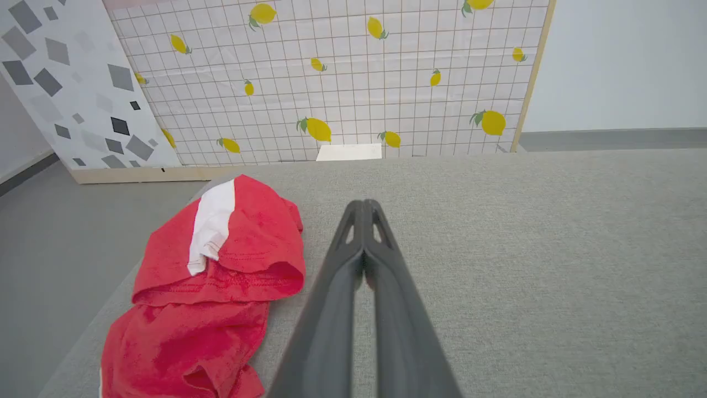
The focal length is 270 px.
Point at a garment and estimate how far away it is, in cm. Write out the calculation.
Position in the image: (215, 276)
Edges: (137, 273), (267, 321)
Apparent size = sqrt((267 - 137)^2 + (321 - 273)^2) = 139 px
Actual size: about 12.0 cm
Distance from the camera = focal length * actual size / apparent size = 270 * 12.0 / 139 = 23.3 cm
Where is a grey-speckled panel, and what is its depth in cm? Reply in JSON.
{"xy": [60, 83], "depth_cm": 91.7}
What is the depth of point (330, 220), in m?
0.348
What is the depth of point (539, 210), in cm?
32.2
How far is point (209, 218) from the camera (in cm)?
28.1
